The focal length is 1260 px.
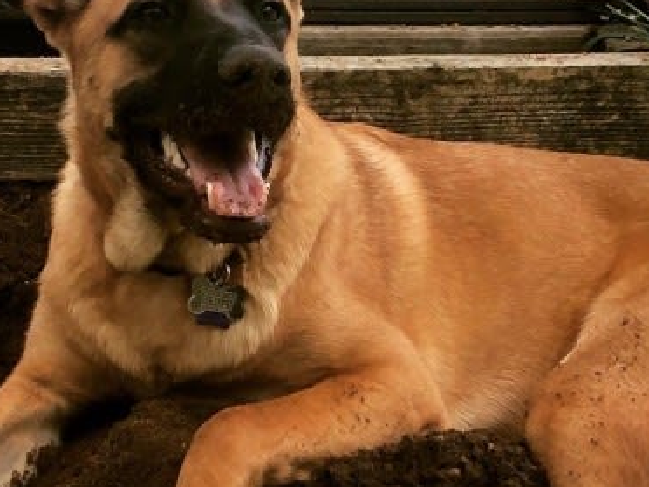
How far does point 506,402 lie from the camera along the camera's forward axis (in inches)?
124

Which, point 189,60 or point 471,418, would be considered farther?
point 471,418

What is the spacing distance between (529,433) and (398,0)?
75.2 inches

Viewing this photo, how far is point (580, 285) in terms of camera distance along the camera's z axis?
320 cm

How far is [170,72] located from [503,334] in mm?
1123

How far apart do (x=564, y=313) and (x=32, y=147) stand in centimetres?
162

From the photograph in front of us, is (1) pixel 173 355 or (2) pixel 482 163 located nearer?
(1) pixel 173 355

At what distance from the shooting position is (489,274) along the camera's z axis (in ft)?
10.6

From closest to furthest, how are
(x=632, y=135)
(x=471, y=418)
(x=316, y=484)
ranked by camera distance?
(x=316, y=484) → (x=471, y=418) → (x=632, y=135)

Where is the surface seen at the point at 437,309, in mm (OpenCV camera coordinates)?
(282, 167, 3162)

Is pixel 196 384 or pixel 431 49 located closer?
pixel 196 384

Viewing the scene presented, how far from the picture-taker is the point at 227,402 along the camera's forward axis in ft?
9.52

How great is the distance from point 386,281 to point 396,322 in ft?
0.35

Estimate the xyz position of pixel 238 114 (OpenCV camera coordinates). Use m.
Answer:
(-0.17, -0.26, 2.51)

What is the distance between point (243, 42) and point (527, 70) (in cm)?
146

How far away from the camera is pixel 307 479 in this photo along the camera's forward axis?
2594 mm

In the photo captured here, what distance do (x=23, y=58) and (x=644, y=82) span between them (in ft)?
6.15

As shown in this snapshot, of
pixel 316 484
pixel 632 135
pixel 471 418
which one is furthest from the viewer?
pixel 632 135

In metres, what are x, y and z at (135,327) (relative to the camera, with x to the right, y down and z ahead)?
(-0.42, 0.19, 2.81)

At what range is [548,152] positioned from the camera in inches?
138

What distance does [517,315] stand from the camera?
3.20 metres

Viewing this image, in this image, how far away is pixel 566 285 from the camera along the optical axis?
3.20 meters

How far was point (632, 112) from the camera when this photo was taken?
12.7ft
